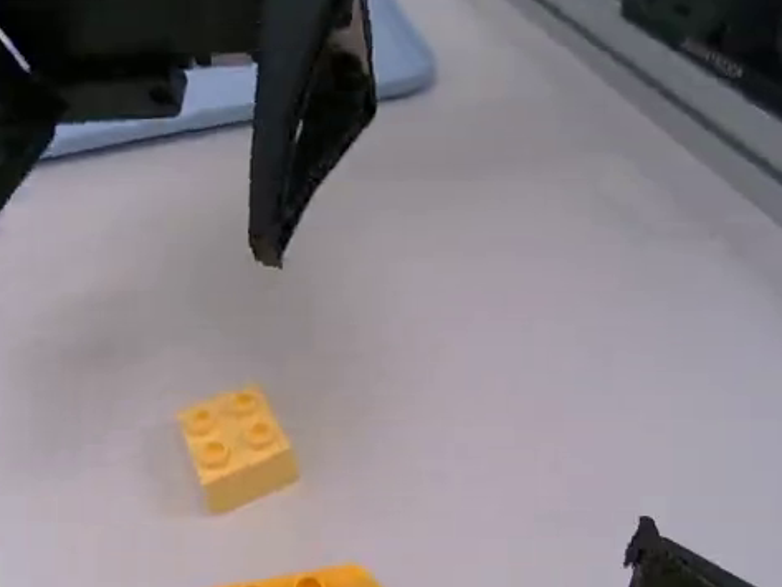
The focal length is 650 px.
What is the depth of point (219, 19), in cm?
18.7
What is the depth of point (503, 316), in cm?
27.9
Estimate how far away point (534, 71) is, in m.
0.452
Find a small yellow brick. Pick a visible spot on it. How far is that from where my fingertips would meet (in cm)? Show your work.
Where the fingertips would meet: pixel (313, 578), depth: about 9.5 cm
Small yellow brick: pixel (237, 452), depth: about 21.7 cm
Forward = object depth - fingertip depth = 21.7 - 9.5 = 12.2 cm
Right of the fingertips: about -2.5 cm
Down from the fingertips: about 0.2 cm
Total distance = sqrt(forward^2 + right^2 + down^2) = sqrt(12.2^2 + (-2.5)^2 + 0.2^2) = 12.5 cm
